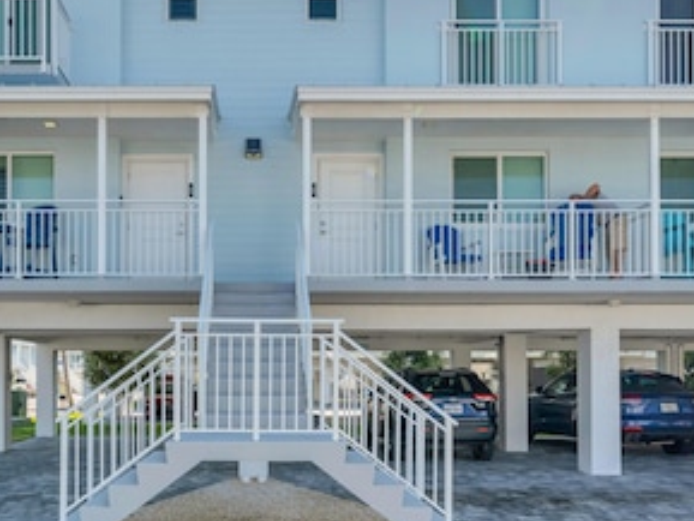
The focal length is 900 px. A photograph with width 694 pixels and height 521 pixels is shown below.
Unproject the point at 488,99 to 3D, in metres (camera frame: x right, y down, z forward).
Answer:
(1.92, -2.19, 12.77)

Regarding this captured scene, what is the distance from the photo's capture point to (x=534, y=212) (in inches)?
523

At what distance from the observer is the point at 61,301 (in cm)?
1270

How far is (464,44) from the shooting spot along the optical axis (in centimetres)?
1527

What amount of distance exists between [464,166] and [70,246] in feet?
21.2

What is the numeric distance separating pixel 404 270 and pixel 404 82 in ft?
12.7

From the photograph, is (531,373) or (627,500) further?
(531,373)

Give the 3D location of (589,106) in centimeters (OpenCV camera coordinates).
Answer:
(333, -211, 1304)

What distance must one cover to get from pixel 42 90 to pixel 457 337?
8881 millimetres

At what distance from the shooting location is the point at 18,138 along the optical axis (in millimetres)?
13971

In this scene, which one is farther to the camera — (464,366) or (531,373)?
(531,373)

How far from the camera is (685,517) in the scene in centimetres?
1023

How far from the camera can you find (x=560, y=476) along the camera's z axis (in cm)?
1336

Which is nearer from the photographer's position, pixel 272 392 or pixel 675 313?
pixel 272 392

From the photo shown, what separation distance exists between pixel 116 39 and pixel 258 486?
8.12 metres

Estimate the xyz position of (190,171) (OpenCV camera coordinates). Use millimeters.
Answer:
(-2561, -1446, 14587)

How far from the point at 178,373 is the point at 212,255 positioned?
4.65 metres

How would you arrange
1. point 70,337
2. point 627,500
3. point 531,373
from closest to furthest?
point 627,500 < point 70,337 < point 531,373

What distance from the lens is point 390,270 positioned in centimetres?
1384

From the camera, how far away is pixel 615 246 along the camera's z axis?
1326 centimetres

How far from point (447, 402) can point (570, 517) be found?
15.4 feet

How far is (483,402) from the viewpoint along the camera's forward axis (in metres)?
14.8

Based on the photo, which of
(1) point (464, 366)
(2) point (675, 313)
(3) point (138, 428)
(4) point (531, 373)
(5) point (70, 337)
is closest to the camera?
(3) point (138, 428)
